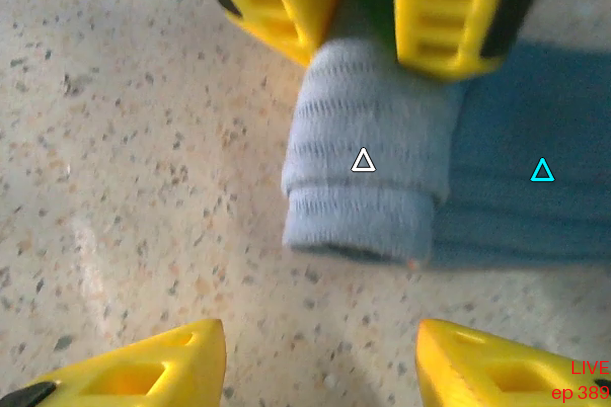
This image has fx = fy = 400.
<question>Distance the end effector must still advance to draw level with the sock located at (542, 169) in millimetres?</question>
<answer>about 50 mm</answer>
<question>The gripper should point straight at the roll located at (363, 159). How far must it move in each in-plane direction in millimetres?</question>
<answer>10 mm to the right, then 37 mm up</answer>
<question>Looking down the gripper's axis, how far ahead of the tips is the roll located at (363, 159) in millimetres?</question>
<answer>about 21 mm</answer>
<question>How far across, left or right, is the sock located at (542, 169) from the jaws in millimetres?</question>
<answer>72 mm to the right</answer>
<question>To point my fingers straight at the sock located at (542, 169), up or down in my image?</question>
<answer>up</answer>
